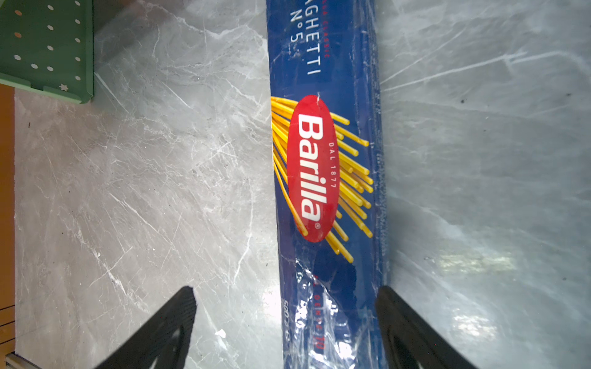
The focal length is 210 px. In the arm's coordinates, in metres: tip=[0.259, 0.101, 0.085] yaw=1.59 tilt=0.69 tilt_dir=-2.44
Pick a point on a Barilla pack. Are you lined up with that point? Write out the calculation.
Barilla pack: pixel (323, 53)
Spot straight below the gripper: (310, 273)
Gap right in the image ≈ 0.006 m
Gap up in the image ≈ 0.126 m
Image right, in the arm's axes = (cos(yaw), sin(yaw)) = (cos(1.59), sin(1.59)) = (-0.019, 1.000)
Image up, in the arm's axes = (-sin(yaw), cos(yaw)) = (-1.000, -0.019)
Move = gap right × image right + gap up × image up = 0.006 × (-0.019, 1.000) + 0.126 × (-1.000, -0.019) = (-0.126, 0.004) m
Goal = tip + move = (0.259, 0.101) + (-0.126, 0.004) = (0.133, 0.105) m
Distance to move = √((-0.126)² + 0.004²) = 0.126 m
Lined up (within 0.02 m)? 0.126 ≥ 0.02, so no
